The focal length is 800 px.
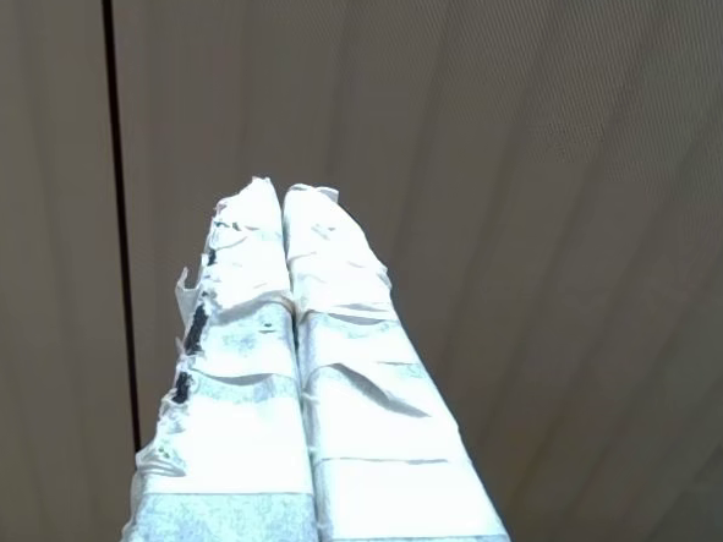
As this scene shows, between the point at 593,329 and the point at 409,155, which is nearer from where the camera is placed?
the point at 409,155

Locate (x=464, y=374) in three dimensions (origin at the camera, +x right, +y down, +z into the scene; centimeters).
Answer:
(6.3, 6.7, 53.6)

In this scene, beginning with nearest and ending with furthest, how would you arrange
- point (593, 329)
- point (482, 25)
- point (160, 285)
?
point (482, 25) < point (160, 285) < point (593, 329)

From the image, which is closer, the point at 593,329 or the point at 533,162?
the point at 533,162

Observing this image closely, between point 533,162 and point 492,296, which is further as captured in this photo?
point 492,296

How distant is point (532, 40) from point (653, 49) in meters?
0.056

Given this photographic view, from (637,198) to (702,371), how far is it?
0.161 metres

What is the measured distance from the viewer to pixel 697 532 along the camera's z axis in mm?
715

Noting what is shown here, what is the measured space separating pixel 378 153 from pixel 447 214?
0.186ft

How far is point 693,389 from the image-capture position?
56.8 cm

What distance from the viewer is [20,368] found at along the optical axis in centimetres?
49.9

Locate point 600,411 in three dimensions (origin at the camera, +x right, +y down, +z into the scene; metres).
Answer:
(0.156, 0.095, 0.574)

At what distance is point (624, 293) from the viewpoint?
497 millimetres

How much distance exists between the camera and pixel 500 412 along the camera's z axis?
56.8 centimetres

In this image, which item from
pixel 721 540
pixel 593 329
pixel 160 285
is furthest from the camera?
pixel 721 540

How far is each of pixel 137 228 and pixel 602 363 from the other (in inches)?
12.01

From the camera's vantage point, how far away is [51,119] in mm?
380

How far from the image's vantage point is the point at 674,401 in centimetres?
57.5

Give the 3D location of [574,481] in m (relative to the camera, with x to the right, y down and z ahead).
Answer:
(0.154, 0.157, 0.635)

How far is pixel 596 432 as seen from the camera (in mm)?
592

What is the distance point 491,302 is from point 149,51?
0.816 feet

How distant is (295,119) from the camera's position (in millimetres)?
395

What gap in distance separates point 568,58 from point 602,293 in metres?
0.159
